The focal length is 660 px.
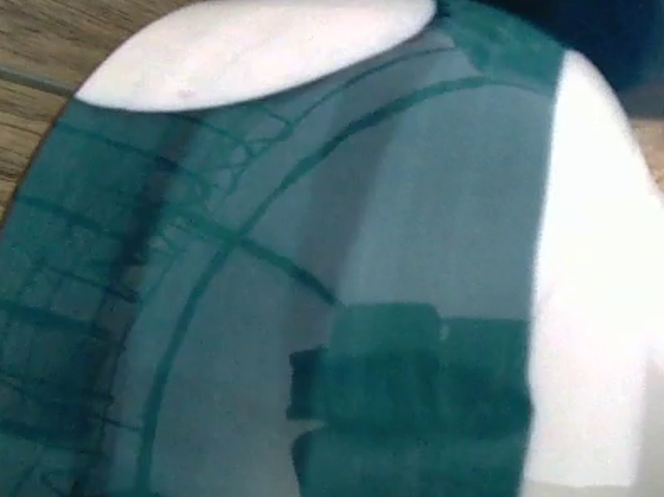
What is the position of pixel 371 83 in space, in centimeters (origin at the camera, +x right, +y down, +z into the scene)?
(0.4, -1.7, 6.9)

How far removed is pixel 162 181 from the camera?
6.9 centimetres

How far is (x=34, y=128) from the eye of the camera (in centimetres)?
13.7

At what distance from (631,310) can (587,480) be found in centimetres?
1.8

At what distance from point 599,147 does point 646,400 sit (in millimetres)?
27

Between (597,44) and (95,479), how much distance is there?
0.085m

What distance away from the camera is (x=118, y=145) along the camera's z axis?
7.2 cm

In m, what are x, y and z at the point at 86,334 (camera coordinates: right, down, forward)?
(-0.024, 0.009, 0.067)

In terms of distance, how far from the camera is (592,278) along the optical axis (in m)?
0.064

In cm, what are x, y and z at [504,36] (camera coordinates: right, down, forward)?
(1.9, -2.4, 7.3)

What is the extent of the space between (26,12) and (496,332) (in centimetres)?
11.8

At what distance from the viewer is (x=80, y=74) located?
0.460 feet

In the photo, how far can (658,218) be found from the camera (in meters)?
0.072

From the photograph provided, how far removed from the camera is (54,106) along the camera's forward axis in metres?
0.138

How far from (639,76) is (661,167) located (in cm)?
18.5

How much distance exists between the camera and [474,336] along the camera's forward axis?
5.9cm

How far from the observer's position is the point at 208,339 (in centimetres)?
6.3

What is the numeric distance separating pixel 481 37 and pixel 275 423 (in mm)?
47
